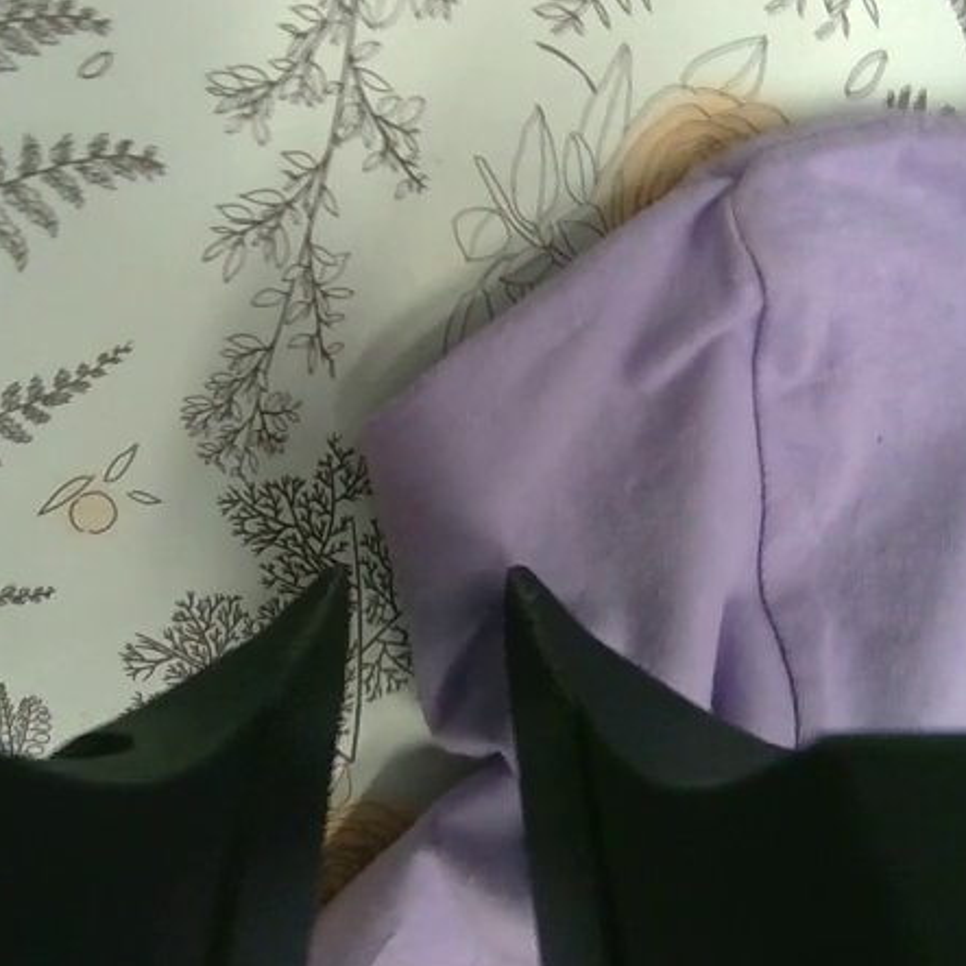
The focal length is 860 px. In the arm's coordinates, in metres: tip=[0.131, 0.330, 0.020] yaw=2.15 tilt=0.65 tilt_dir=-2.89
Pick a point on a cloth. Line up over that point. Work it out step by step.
Cloth: pixel (803, 441)
Going straight down, the gripper lands at: (424, 584)
Error right in the picture: about 0.073 m
Error up in the picture: about 0.022 m
Picture right, in the arm's axes = (cos(yaw), sin(yaw)) = (cos(2.15), sin(2.15)) = (-0.547, 0.837)
Picture up, in the arm's axes = (-sin(yaw), cos(yaw)) = (-0.837, -0.547)
Move = error right * picture right + error up * picture up = 0.073 * (-0.547, 0.837) + 0.022 * (-0.837, -0.547) = (-0.058, 0.049) m
New position = tip + move = (0.131, 0.330) + (-0.058, 0.049) = (0.073, 0.379) m
Distance to move = sqrt((-0.058)^2 + 0.049^2) = 0.076 m
Already lined up (within 0.02 m)? 0.076 >= 0.02, so no
